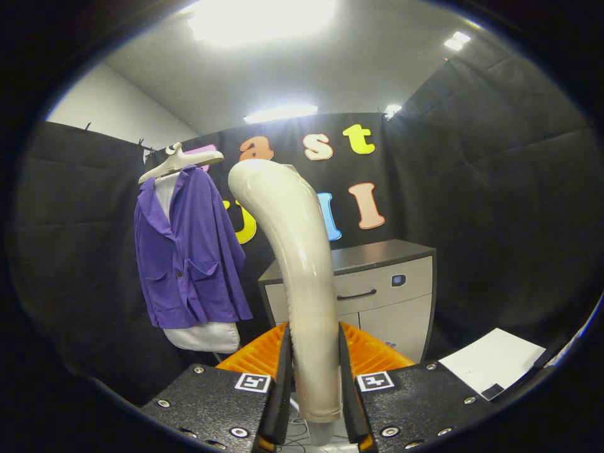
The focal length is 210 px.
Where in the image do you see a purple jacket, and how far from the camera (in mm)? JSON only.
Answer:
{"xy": [187, 251], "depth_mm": 527}

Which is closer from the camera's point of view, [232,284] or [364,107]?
[232,284]

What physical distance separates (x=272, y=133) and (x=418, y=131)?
89.6 centimetres

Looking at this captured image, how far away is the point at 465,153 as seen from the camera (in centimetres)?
56.4

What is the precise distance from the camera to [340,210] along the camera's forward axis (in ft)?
3.63

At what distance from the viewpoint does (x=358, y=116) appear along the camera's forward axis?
117.5 cm

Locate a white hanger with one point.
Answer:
(178,160)

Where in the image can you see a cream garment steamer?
(297, 251)

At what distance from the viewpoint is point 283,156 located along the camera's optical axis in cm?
119.1

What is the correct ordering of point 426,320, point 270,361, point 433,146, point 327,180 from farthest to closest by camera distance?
1. point 327,180
2. point 433,146
3. point 426,320
4. point 270,361

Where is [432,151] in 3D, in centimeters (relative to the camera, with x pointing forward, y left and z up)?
(76.4, -60.2, 41.4)

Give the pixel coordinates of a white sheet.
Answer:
[492,362]

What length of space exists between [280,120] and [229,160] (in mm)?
471

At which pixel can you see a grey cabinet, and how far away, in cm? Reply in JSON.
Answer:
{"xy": [382, 289], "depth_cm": 49.3}

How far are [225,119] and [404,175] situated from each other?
3.22m

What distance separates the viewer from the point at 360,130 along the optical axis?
3.782 feet

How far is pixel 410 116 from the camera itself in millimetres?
848

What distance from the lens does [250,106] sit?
2.64 meters

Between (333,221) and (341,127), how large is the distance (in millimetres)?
726

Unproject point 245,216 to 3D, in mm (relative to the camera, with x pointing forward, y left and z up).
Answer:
(1137, 319, 69)

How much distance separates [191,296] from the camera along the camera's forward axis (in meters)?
0.49

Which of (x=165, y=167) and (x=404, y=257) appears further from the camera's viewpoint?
(x=165, y=167)
